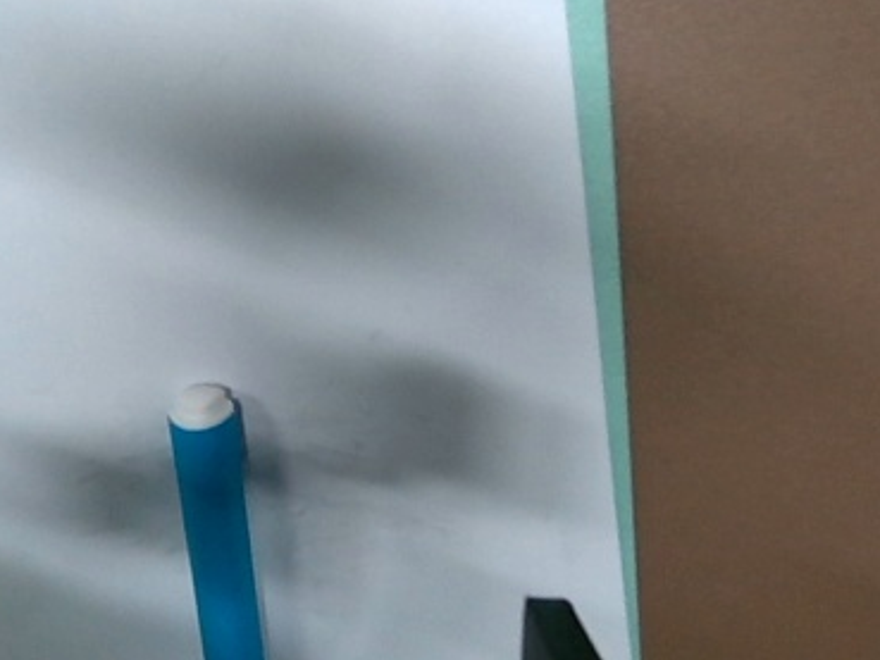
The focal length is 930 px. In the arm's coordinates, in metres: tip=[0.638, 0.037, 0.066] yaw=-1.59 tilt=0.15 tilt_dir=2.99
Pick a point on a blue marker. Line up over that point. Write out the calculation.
Blue marker: pixel (208, 441)
Spot straight below the gripper: (281, 456)
Offset right in the picture ≈ -0.016 m
Offset up in the picture ≈ 0.010 m
Picture right, in the arm's axes = (cos(yaw), sin(yaw)) = (cos(-1.59), sin(-1.59)) = (-0.019, -1.000)
Picture up, in the arm's axes = (-sin(yaw), cos(yaw)) = (1.000, -0.019)
Move = offset right × picture right + offset up × picture up = -0.016 × (-0.019, -1.000) + 0.010 × (1.000, -0.019) = (0.010, 0.016) m
New position = tip + move = (0.638, 0.037) + (0.010, 0.016) = (0.648, 0.053) m
Distance to move = √(0.010² + 0.016²) = 0.019 m
Lined up before the move (within 0.02 m)? 0.019 < 0.02, so yes
